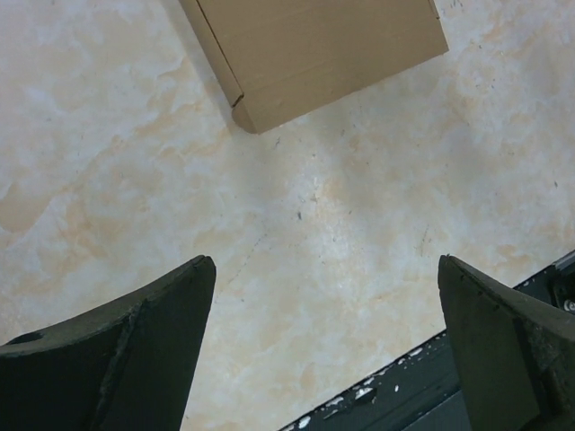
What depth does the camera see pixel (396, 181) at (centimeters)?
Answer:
Pixel (396, 181) sits about 36.1 cm away.
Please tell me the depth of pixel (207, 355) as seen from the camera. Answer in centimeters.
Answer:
Estimated at 31.5 cm.
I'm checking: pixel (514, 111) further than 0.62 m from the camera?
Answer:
No
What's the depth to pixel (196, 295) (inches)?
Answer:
That's 5.2 in.
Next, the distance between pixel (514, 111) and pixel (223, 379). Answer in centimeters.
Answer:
They're about 39.7 cm apart.
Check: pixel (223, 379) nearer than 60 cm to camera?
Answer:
Yes
